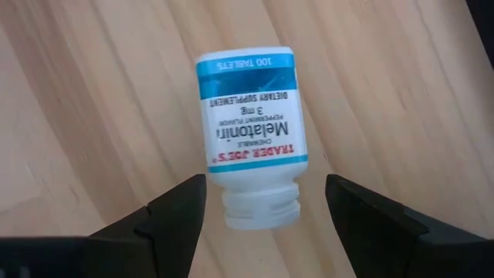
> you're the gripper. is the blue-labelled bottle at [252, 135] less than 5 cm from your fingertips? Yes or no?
Yes
